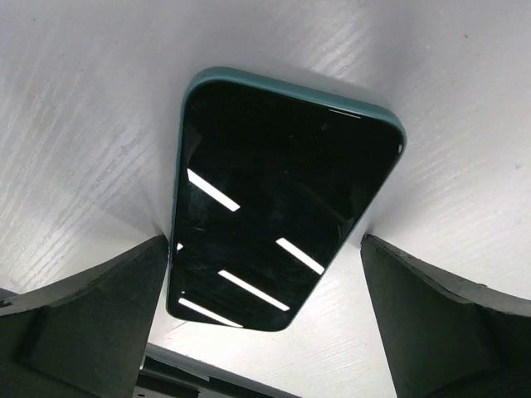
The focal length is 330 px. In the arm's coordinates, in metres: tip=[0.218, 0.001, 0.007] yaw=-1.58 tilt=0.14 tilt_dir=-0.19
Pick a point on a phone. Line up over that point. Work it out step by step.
Phone: at (282, 199)
Going straight down, the gripper lands at: (264, 241)
Error right in the image ~ 0.007 m
Error up in the image ~ 0.036 m
Image right, in the arm's axes = (cos(yaw), sin(yaw)) = (cos(-1.58), sin(-1.58)) = (-0.009, -1.000)
Image up, in the arm's axes = (-sin(yaw), cos(yaw)) = (1.000, -0.009)
Move = error right * image right + error up * image up = 0.007 * (-0.009, -1.000) + 0.036 * (1.000, -0.009) = (0.036, -0.007) m
New position = tip + move = (0.218, 0.001) + (0.036, -0.007) = (0.254, -0.006) m
Length of the move = sqrt(0.036**2 + (-0.007)**2) = 0.037 m
Lined up before moving (within 0.02 m)? 0.037 >= 0.02, so no
